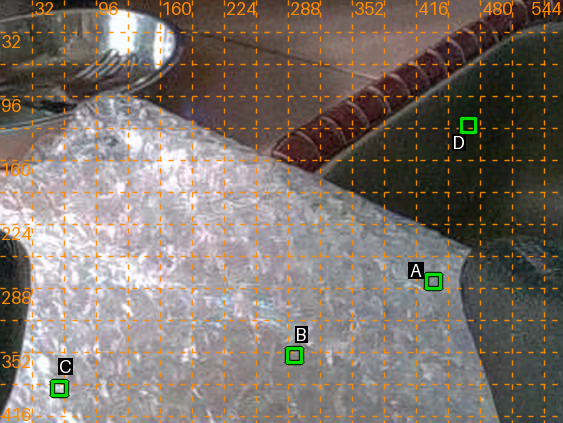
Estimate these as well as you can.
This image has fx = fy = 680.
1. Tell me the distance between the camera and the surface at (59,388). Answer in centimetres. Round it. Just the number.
17
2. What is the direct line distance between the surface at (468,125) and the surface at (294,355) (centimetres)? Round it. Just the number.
29
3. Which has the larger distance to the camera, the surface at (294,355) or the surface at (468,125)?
surface at (468,125)
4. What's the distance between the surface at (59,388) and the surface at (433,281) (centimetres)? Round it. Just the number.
10
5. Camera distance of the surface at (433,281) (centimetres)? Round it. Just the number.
17
